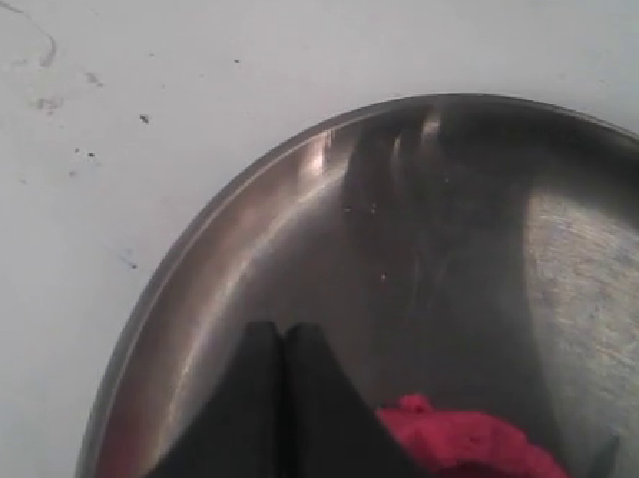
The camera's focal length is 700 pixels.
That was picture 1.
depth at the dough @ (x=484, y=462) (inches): 6.3
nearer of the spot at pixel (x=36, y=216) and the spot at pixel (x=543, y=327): spot at pixel (x=36, y=216)
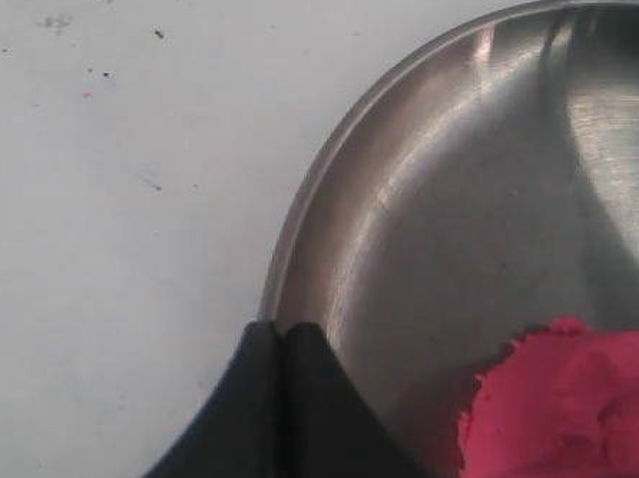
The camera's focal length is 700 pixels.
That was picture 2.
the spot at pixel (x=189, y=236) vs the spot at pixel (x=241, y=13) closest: spot at pixel (x=189, y=236)
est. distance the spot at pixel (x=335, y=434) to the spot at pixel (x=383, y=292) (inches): 3.5
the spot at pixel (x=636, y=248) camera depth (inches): 7.7
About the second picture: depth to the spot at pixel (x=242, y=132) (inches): 7.1
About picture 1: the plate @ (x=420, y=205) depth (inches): 8.4
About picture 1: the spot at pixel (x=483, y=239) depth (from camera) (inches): 8.6
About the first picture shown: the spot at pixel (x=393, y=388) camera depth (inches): 7.4
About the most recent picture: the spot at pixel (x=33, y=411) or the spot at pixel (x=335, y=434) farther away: spot at pixel (x=33, y=411)
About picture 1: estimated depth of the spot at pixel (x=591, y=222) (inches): 9.2
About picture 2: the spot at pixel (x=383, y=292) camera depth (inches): 6.7
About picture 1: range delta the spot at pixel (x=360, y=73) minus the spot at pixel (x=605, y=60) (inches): -1.8
